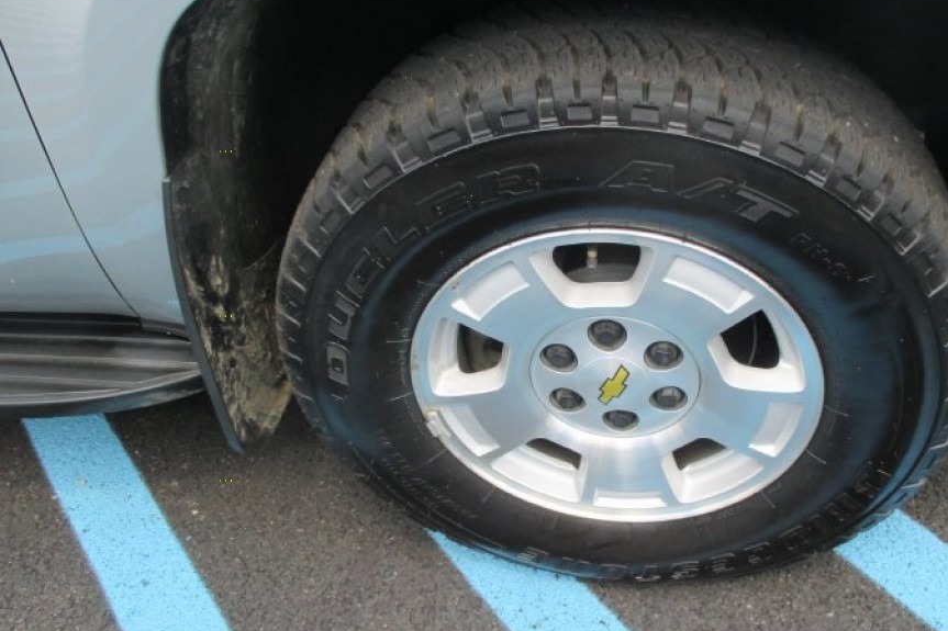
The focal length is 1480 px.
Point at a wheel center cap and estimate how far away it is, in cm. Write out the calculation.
Position in the image: (614, 376)
Opposite edges: (531, 364), (698, 387)
Size in the image = √((698 − 531)² + (387 − 364)²) = 169 px
Actual size ≈ 18.6 cm
Depth = focal length × actual size ÷ size in the image = 1480 × 18.6 ÷ 169 = 162.9 cm
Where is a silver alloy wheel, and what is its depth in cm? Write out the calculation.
Position in the image: (616, 373)
Opposite edges: (411, 350), (823, 401)
Size in the image = √((823 − 411)² + (401 − 350)²) = 415 px
Actual size ≈ 45.8 cm
Depth = focal length × actual size ÷ size in the image = 1480 × 45.8 ÷ 415 = 163.3 cm
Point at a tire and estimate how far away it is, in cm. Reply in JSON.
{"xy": [637, 255], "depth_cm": 160.2}
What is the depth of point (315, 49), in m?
1.660
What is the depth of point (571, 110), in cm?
143.8
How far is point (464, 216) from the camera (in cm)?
149.5
